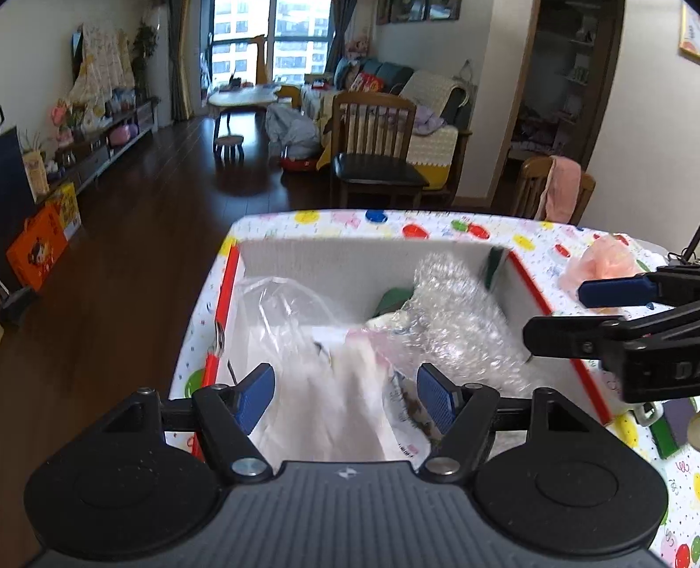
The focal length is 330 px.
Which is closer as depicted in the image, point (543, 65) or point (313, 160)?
point (313, 160)

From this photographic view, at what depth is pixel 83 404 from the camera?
83.7cm

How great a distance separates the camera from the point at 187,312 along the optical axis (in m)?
1.246

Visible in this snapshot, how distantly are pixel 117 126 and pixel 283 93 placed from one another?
208.4 cm

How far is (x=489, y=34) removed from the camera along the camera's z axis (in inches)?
55.99

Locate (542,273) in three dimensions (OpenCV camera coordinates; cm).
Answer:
(31.0, -1.9, 46.8)

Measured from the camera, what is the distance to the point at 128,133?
2507mm

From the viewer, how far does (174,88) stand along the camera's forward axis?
128.96 inches

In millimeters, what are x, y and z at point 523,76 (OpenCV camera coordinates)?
(1125, -1347, 1606)

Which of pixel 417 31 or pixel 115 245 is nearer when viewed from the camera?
pixel 115 245

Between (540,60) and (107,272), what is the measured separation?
4379 millimetres

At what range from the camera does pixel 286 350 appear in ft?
0.778

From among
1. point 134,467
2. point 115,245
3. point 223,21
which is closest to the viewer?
point 134,467

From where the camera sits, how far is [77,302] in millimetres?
1189

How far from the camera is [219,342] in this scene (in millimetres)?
201

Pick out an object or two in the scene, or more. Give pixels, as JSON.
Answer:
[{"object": "crumpled roll", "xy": [455, 323]}, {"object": "clear plastic bag", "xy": [279, 315]}]

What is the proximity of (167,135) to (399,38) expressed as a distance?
2.757 metres

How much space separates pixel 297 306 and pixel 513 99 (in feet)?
7.241
